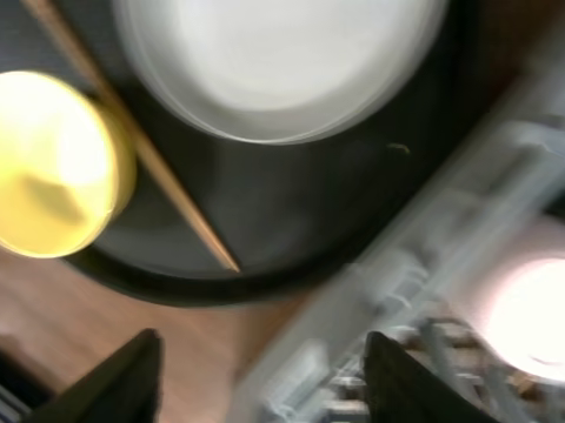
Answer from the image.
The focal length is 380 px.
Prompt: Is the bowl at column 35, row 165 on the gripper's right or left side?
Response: left

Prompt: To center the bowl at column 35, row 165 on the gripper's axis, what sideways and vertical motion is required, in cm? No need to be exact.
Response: left by 18; down by 2

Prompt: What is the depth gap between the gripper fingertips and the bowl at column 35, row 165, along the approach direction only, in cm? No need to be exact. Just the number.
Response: 21

